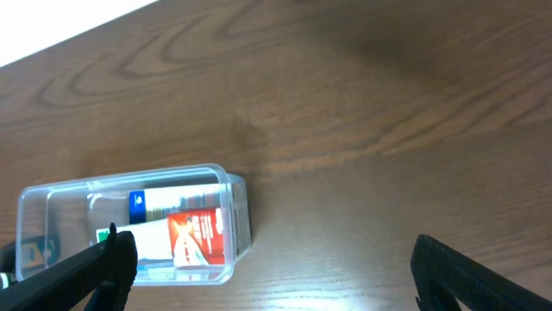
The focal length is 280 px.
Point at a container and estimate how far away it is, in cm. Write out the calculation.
Location: (192, 195)
Edge pixels: (17, 229), (248, 223)
Size in the image = sqrt((248 - 17)^2 + (229 - 223)^2) = 231 px
Actual size ≈ 31.1 cm
Depth = focal length * actual size / size in the image = 280 * 31.1 / 231 = 37.7 cm
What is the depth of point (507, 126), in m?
0.33
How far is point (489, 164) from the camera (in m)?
0.33
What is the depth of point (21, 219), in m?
0.37
